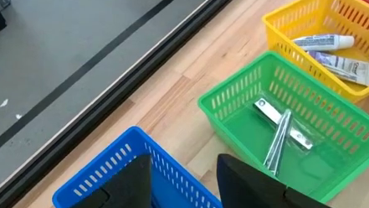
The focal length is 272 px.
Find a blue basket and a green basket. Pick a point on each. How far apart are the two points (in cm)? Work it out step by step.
Blue basket: at (180, 197), depth ≈ 29.7 cm
Green basket: at (302, 127), depth ≈ 31.2 cm
Gap in the image plane ≈ 16.2 cm
Depth gap = 31.2 - 29.7 = 1.5 cm
Distance = sqrt(gap in the image plane^2 + depth gap^2) = sqrt(16.2^2 + 1.5^2) = 16.3 cm
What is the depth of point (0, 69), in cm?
179.7
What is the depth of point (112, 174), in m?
0.302
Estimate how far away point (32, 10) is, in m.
2.110
